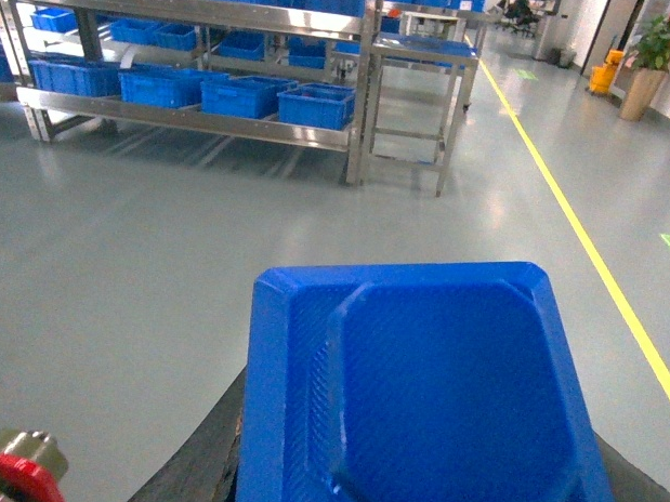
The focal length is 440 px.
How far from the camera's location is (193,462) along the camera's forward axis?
0.214 ft

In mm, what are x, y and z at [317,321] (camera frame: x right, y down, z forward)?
(-3, 10, 64)

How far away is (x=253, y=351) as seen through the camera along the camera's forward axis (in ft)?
0.218

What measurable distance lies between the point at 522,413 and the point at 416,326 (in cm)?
1.9

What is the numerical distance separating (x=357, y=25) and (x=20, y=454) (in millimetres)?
2127

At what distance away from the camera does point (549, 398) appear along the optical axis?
59mm

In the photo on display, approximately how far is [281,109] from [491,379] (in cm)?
243.0

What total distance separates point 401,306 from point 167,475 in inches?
1.69

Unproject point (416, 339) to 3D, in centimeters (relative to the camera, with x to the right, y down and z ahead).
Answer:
(1.2, 1.3, 6.2)

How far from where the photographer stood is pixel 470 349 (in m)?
0.063

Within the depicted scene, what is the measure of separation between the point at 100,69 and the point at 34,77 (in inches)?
17.38

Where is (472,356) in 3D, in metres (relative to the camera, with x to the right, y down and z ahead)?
(0.020, 0.015, 0.063)

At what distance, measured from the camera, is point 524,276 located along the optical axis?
0.067 metres

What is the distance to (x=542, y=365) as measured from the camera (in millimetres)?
61

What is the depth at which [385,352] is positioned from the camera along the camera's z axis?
61 mm

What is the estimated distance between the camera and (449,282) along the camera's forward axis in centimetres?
6.5

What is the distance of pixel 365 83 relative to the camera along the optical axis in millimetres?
2303

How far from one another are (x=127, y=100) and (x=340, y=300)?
2.765 metres
